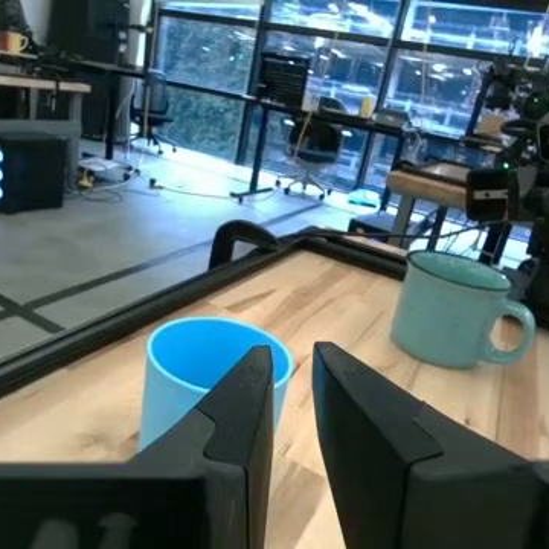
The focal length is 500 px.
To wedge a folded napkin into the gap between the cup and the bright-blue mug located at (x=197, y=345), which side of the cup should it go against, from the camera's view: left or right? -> right
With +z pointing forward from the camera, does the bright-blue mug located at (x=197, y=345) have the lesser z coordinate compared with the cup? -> yes
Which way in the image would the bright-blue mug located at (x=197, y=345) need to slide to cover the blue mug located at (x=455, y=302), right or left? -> right
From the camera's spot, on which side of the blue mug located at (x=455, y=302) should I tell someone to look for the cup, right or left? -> left
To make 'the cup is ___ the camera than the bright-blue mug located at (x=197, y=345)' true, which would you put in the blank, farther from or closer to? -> farther from
